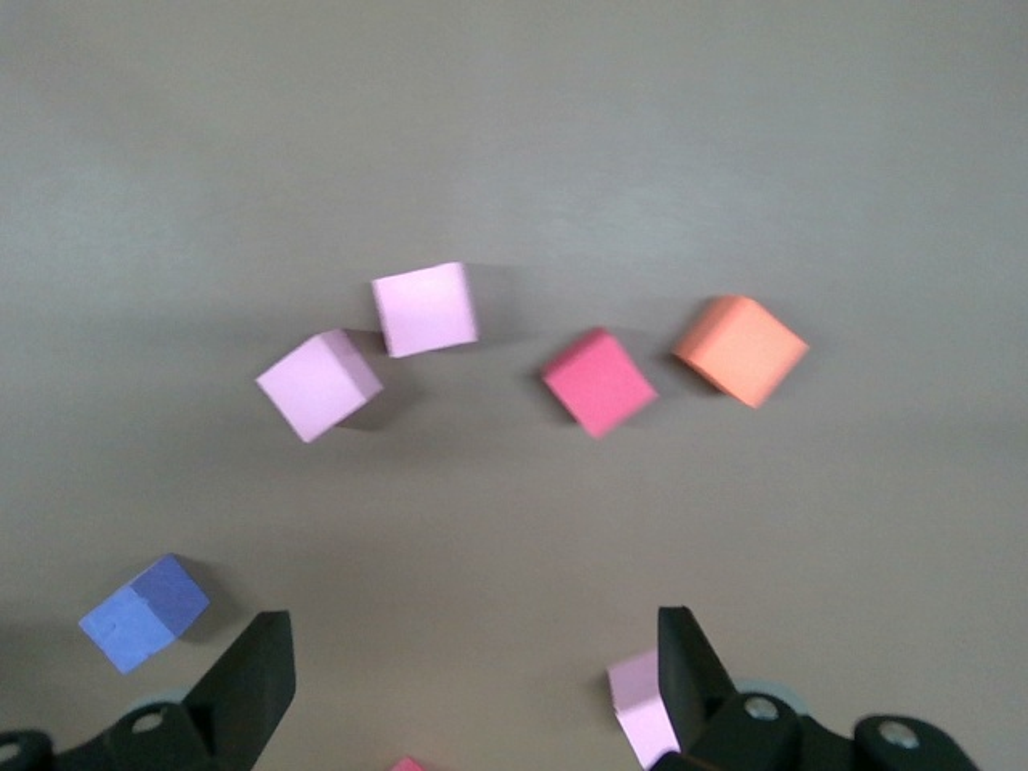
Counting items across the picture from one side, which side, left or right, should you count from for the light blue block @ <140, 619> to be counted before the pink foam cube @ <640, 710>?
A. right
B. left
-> B
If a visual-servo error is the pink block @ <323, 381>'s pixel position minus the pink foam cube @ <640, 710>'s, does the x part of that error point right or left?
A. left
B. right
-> A
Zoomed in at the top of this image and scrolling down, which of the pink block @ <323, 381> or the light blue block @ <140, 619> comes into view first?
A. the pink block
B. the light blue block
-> A
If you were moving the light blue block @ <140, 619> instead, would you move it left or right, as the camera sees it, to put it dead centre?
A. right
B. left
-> A
